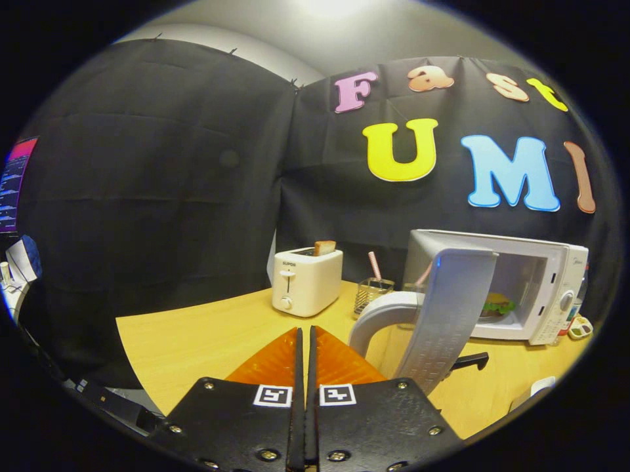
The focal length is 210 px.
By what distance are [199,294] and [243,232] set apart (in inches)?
14.66

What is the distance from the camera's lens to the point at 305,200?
0.983m

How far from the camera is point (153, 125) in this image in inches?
21.18

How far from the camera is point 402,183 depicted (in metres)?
0.710

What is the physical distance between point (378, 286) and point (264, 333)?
31.7 cm

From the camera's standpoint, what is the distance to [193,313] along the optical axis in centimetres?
44.5

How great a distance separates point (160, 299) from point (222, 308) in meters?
0.393

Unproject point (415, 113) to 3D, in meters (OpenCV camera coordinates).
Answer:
(0.405, -0.572, 0.661)

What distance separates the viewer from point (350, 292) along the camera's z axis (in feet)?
2.224

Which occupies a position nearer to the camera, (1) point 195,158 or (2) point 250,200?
(1) point 195,158

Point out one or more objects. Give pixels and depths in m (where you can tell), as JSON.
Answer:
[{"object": "white microwave door", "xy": [446, 314]}, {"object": "yellow wooden counter", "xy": [191, 341], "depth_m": 0.319}, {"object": "white toaster", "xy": [306, 282], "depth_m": 0.476}]

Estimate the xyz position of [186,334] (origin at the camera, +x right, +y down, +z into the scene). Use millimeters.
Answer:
(-263, 230, 339)

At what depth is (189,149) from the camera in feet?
2.264

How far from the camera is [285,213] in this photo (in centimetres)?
104.3

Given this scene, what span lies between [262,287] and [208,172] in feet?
2.222

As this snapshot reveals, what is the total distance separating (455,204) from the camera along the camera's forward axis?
1.942 ft

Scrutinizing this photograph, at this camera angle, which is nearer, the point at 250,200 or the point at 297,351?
the point at 297,351

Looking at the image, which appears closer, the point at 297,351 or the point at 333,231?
the point at 297,351
